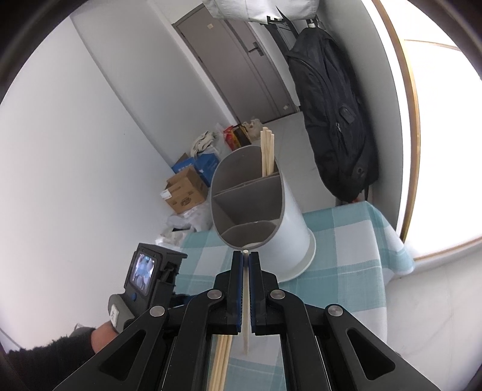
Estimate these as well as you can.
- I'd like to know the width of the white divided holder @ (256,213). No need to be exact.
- ~10 centimetres
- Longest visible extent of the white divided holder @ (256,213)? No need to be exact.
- ~20 centimetres
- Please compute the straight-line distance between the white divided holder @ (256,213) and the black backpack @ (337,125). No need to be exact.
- ~25 centimetres
